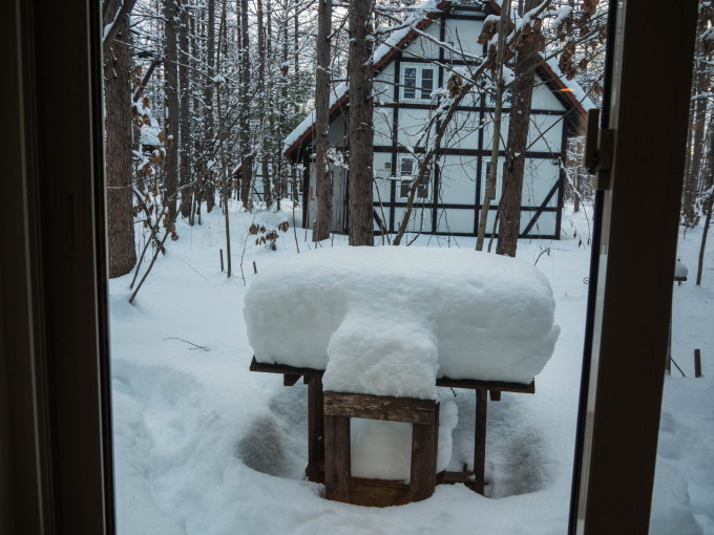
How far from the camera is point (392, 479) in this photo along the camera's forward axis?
2.63 meters

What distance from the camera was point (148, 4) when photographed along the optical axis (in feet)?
40.0

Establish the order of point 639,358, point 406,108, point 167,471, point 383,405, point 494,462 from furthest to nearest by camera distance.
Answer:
1. point 406,108
2. point 494,462
3. point 167,471
4. point 383,405
5. point 639,358

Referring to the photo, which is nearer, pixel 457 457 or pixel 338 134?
pixel 457 457

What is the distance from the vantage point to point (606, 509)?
88cm

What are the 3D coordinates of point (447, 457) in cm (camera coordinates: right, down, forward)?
(44, 92, 271)

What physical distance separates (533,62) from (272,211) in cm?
959

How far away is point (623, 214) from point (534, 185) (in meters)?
12.6

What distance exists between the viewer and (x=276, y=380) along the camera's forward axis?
3.90m

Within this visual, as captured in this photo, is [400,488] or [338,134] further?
[338,134]

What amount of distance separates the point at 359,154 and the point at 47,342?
4.80 meters

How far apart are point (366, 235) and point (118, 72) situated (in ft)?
11.3

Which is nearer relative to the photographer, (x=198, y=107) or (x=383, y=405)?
(x=383, y=405)

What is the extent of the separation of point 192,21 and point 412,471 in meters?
14.8

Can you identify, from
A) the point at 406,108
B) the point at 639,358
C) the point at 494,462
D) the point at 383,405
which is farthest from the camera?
the point at 406,108

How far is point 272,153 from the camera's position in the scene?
16.2 meters

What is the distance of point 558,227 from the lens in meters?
12.3

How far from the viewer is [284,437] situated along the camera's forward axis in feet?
11.2

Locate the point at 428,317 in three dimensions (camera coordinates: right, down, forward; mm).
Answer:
(315, 219, 2449)

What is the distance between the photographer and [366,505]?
2582 mm

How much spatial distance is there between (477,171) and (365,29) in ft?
25.4

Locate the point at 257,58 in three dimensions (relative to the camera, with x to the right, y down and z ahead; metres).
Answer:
(-2.54, -5.37, 14.31)

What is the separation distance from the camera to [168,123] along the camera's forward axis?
1229 cm
